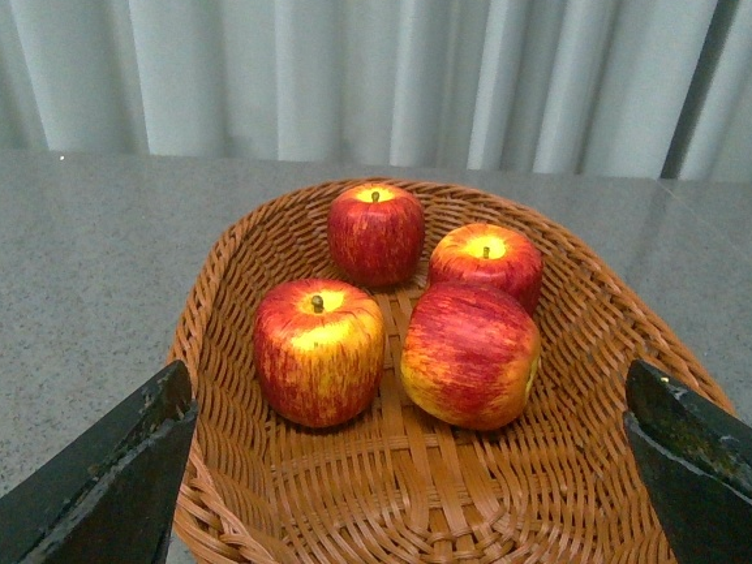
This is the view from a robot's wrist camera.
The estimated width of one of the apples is 6.2 centimeters.
